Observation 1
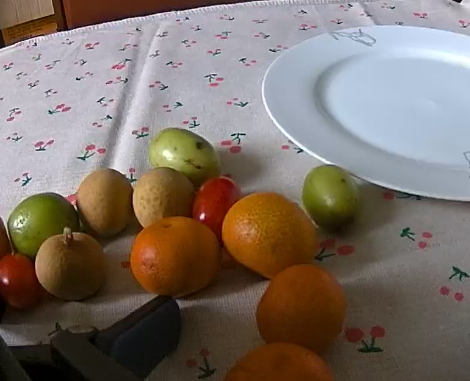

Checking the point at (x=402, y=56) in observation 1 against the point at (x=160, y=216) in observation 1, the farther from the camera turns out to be the point at (x=402, y=56) in observation 1.
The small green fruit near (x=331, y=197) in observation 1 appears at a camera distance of 17.6 centimetres.
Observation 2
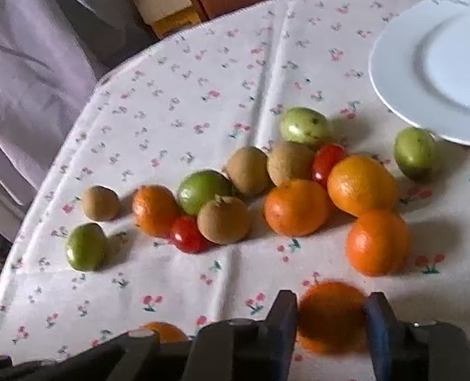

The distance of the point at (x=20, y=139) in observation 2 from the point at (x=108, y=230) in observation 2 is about 47.6 centimetres.
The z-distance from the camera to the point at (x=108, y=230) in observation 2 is 32.1 centimetres.
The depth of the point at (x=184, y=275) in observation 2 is 25.6 centimetres.
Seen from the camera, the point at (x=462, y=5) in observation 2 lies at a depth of 30.5 centimetres.
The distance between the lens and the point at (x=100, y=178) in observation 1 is 19.4 centimetres.
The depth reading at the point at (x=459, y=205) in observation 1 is 18.6 centimetres.
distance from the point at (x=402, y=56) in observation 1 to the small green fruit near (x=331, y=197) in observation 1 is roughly 18.3 centimetres
